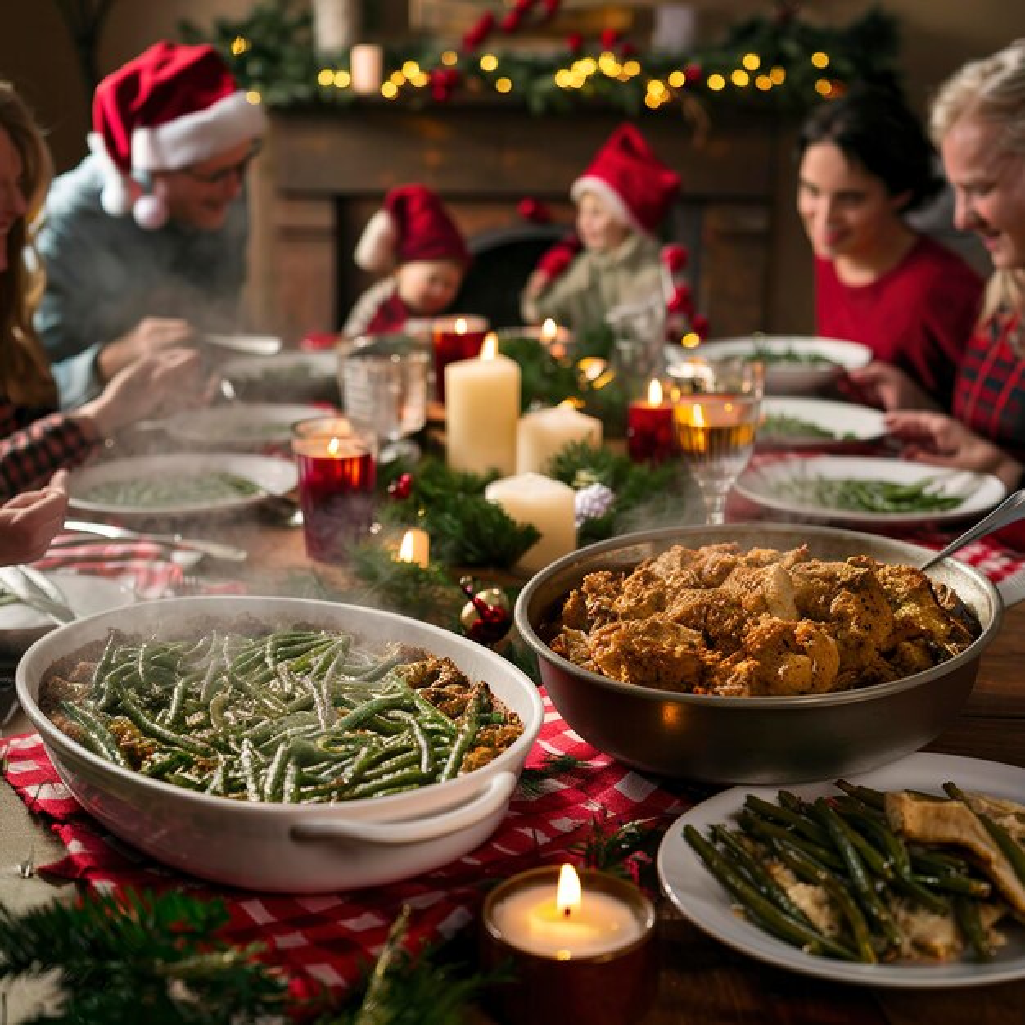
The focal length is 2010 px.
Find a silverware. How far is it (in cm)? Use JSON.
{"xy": [161, 539], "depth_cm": 183.1}
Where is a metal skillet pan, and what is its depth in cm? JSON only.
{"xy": [755, 721], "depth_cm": 133.8}
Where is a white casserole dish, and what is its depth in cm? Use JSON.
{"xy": [287, 827], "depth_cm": 126.7}
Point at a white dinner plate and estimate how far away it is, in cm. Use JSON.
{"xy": [866, 469], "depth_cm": 208.3}
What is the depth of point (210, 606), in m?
1.513
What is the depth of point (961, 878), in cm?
127.1
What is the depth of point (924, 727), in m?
1.381
